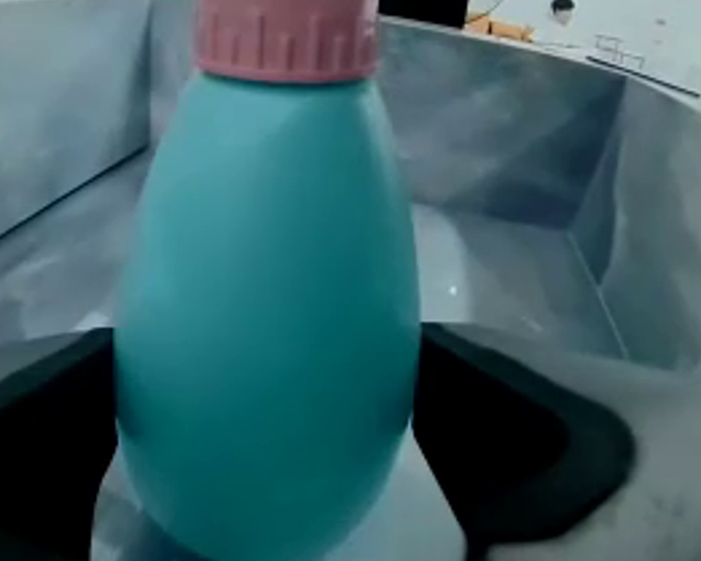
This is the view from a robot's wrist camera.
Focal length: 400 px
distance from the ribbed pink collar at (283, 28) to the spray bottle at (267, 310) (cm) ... 3.9
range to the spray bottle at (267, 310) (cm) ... 5.9
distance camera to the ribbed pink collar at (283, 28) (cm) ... 4.4
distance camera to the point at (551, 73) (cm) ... 23.6
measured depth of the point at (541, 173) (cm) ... 28.3
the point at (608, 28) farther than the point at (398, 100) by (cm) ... 240.4
